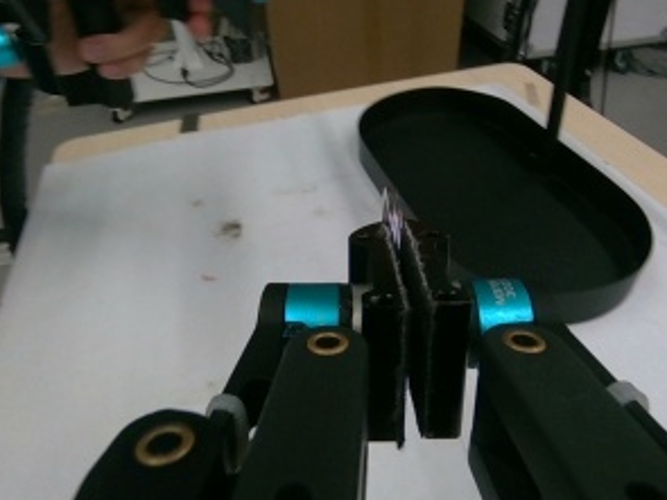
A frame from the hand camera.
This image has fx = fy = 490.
The z-distance from the camera to point 360,166 is 18.0 inches.
Point 234,161 appears at a camera distance of 18.8 inches.
Of point 620,200 and point 640,84, the camera is closer to point 620,200.
Of point 385,358 and point 505,227, the lower depth value goes to point 385,358.
The range from the camera to point 586,109 is 21.2 inches.
The direct distance between point 586,109 and point 360,166 works out to 11.1 inches.
